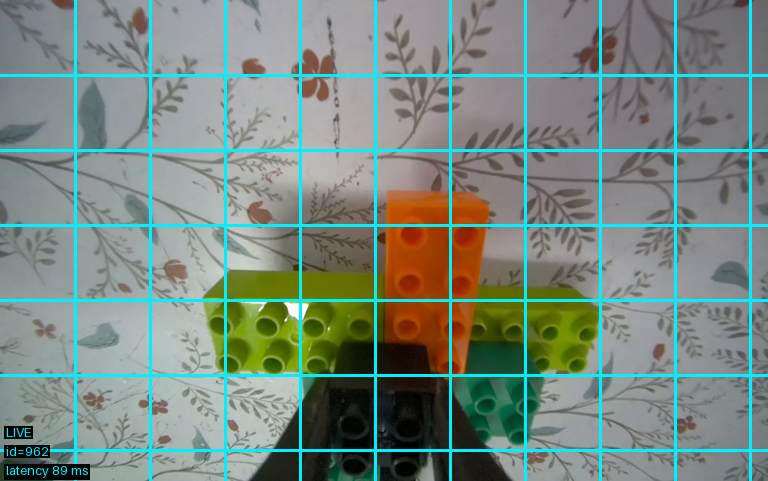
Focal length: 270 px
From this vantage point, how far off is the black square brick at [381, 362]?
roughly 9.0 centimeters

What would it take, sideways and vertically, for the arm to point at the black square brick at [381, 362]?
0.1 centimeters to the left; 1.2 centimeters up

